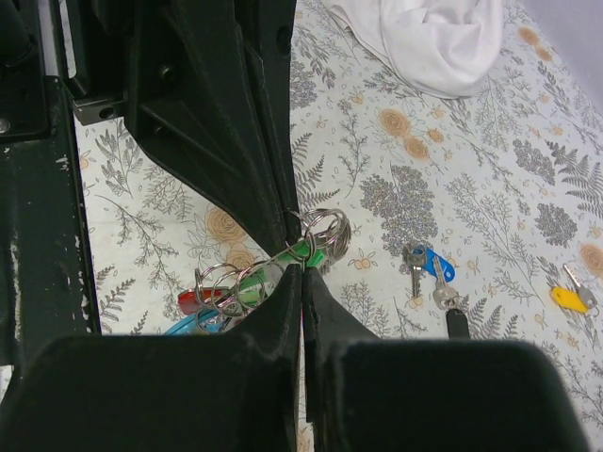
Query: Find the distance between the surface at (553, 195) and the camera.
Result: The camera is 45.5 cm from the surface at (553, 195).
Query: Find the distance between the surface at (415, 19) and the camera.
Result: The camera is 46.9 cm from the surface at (415, 19).
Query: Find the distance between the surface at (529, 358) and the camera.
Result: The camera is 3.3 cm from the surface at (529, 358).
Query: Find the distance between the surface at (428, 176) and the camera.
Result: The camera is 41.4 cm from the surface at (428, 176).
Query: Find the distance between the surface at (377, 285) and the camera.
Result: The camera is 34.5 cm from the surface at (377, 285).
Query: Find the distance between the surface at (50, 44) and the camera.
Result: The camera is 35.9 cm from the surface at (50, 44).
